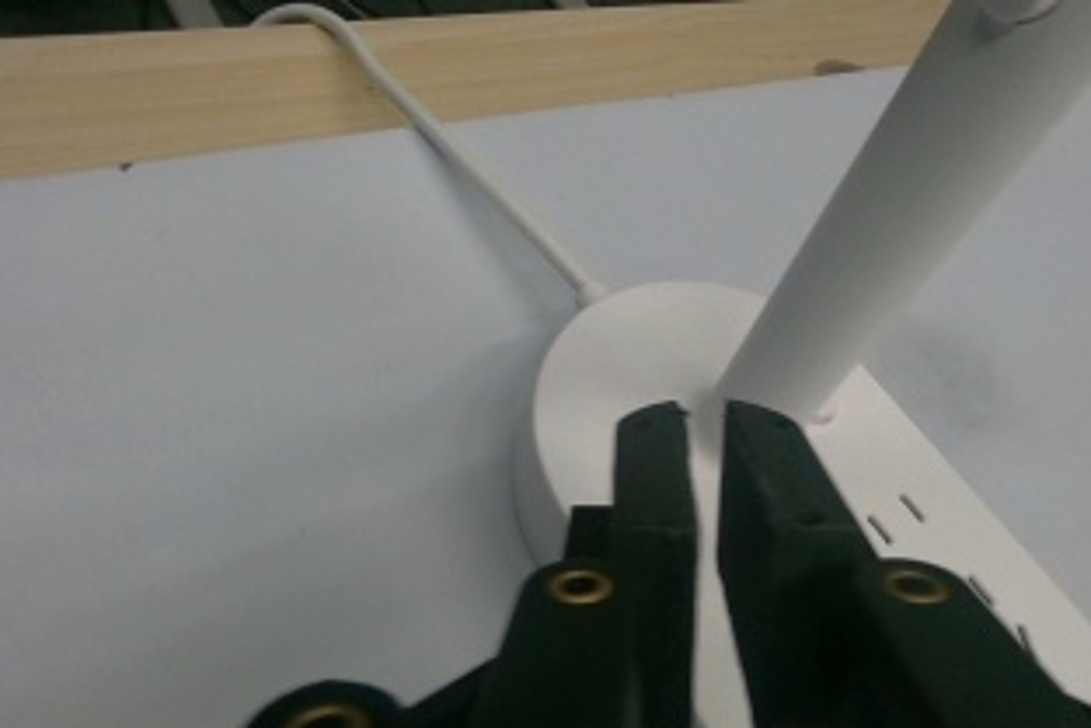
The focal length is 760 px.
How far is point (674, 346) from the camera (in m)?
0.19
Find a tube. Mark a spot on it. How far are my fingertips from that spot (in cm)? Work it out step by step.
Where the fingertips would meet: pixel (695, 468), depth ≈ 11.4 cm
Tube: pixel (918, 193), depth ≈ 11.3 cm
Forward = object depth − fingertip depth = 11.3 − 11.4 = -0.1 cm
Right of the fingertips ≈ 3.4 cm
Down from the fingertips ≈ -4.1 cm
Total distance = √(forward² + right² + down²) = √((-0.1)² + 3.4² + (-4.1)²) = 5.3 cm
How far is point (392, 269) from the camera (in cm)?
21.9
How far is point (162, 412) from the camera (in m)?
0.18
